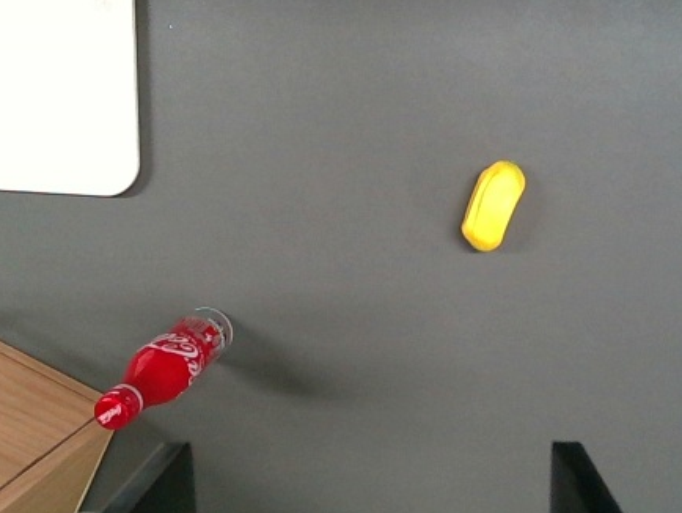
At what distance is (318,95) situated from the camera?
22.58 inches

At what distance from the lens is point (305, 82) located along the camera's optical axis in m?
0.573

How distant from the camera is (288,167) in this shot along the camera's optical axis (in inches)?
23.34

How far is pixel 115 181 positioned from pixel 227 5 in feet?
0.665

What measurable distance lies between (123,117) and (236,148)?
114mm

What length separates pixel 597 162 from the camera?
0.544 m

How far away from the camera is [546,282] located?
1.888ft

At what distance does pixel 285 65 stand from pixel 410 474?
435 mm

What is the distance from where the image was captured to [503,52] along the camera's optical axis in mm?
538

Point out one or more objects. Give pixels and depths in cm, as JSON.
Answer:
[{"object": "tray", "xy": [11, 47], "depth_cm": 60.9}, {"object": "bottle", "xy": [164, 372], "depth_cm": 52.0}]

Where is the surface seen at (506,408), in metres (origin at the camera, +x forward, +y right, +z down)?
(0.609, 0.170, 0.156)

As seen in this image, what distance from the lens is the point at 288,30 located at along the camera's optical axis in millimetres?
566

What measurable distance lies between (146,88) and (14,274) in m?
0.244

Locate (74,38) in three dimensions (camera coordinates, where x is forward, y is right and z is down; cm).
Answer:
(59.7, -25.2, -20.8)

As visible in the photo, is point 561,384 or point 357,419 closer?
point 561,384

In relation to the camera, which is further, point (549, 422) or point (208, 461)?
point (208, 461)

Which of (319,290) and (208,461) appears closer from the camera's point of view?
(319,290)

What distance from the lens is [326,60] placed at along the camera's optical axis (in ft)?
1.856
